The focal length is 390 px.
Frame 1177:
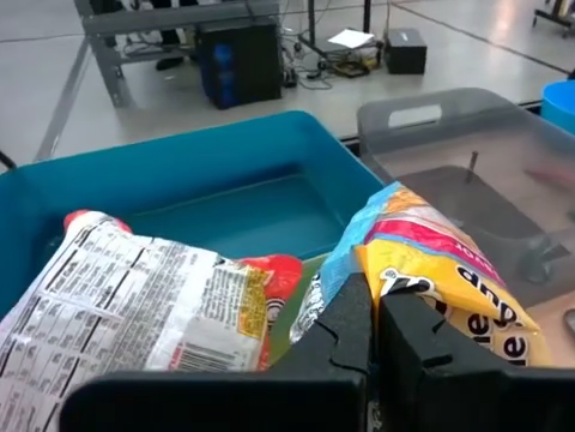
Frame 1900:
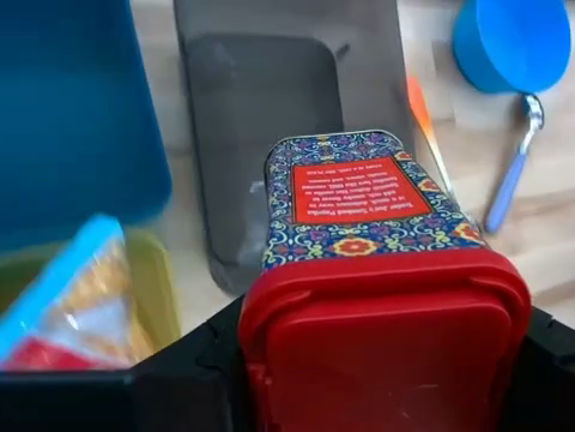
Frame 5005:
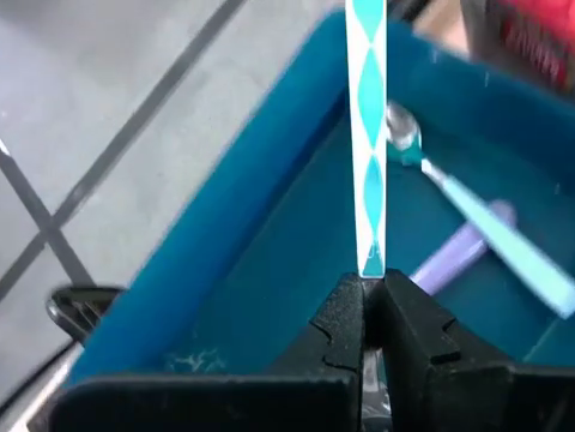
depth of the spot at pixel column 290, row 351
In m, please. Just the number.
0.06
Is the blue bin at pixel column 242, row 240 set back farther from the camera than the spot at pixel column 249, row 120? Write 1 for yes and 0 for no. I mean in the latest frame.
1
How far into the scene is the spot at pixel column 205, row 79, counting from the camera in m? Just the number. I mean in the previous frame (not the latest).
0.29
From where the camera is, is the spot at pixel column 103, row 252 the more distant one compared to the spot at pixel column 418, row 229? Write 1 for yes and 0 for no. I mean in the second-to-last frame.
1
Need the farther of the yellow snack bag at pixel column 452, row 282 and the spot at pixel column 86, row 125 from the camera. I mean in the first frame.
spot at pixel column 86, row 125
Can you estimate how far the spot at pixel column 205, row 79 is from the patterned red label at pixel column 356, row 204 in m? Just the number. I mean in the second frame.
0.25
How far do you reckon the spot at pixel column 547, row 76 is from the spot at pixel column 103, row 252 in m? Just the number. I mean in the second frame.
0.39
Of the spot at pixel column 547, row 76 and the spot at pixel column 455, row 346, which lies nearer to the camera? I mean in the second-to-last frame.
spot at pixel column 455, row 346
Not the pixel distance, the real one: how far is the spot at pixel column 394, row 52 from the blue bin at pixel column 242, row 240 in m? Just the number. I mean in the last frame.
0.14
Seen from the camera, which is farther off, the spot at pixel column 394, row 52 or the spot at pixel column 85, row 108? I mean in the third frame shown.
spot at pixel column 85, row 108
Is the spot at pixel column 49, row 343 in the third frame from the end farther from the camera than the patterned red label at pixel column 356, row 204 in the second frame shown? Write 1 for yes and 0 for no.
1
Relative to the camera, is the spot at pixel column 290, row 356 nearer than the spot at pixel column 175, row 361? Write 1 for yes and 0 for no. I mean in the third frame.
1
